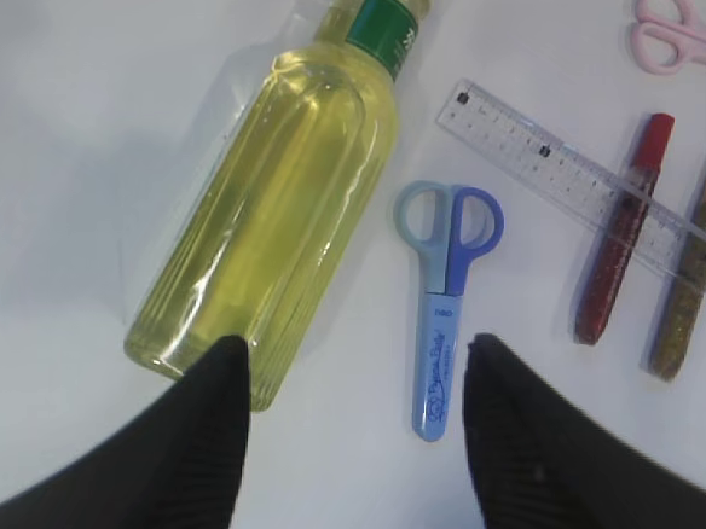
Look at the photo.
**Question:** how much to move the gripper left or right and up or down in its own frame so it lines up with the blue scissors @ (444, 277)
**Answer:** right 43 millimeters and down 55 millimeters

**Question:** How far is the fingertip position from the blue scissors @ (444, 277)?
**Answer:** 171 millimeters

